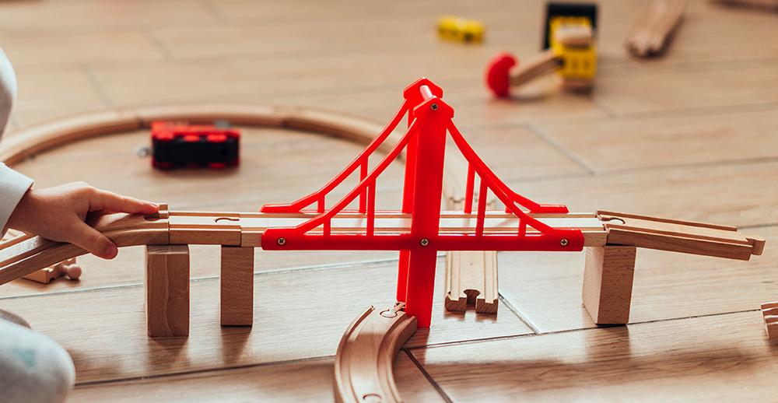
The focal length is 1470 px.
**Question:** Would the red toy object at (x=420, y=204) go between two walls 30 centimetres apart? True or false?
**Answer:** True

**Question:** The wooden toy block at (x=167, y=290): how wide? Reply in plain English.
**Answer:** The breadth of the wooden toy block at (x=167, y=290) is about 3.1 centimetres.

**Question:** I'd like the real length of the wooden toy block at (x=167, y=290), please. Reply in plain English.
**Answer:** Measured end to end, the wooden toy block at (x=167, y=290) is approximately 6.6 centimetres.

**Question:** Along the viewing direction, how far away is the wooden toy block at (x=167, y=290)? Reply in plain English.
**Answer:** Relative to the camera, the wooden toy block at (x=167, y=290) sits at a depth of 107.2 centimetres.

